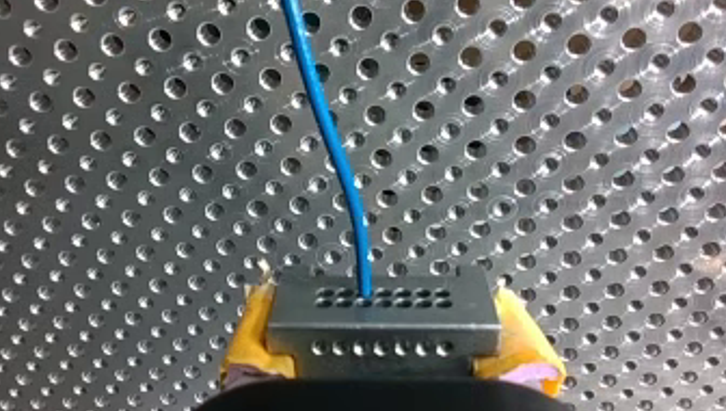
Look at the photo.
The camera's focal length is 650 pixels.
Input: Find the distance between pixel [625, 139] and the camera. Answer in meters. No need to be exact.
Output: approx. 0.27 m
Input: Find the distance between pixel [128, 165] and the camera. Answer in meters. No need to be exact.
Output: approx. 0.29 m
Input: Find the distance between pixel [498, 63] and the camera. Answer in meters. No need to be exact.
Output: approx. 0.25 m
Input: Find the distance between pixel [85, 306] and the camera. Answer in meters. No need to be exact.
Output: approx. 0.34 m
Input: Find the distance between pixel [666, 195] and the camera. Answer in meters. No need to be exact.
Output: approx. 0.28 m
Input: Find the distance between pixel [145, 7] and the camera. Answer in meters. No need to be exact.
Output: approx. 0.25 m
